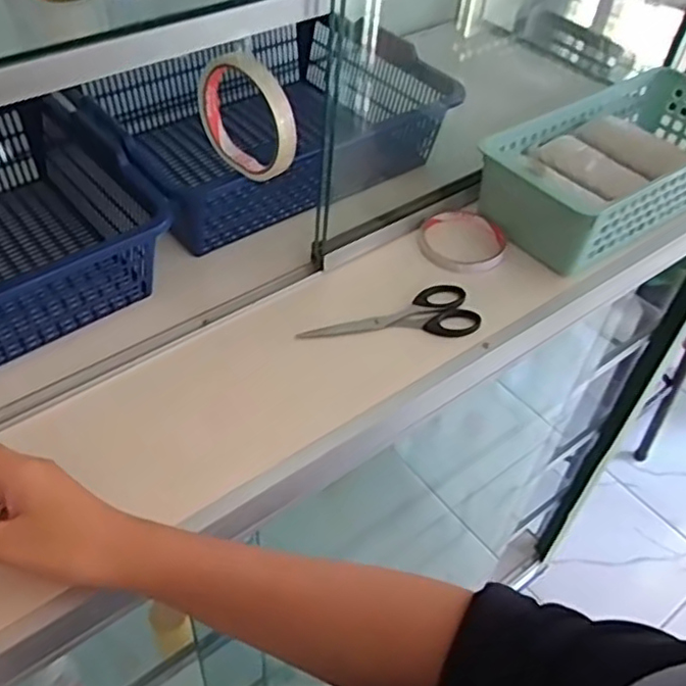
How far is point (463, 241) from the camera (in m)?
0.663
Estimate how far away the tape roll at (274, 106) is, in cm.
49.9
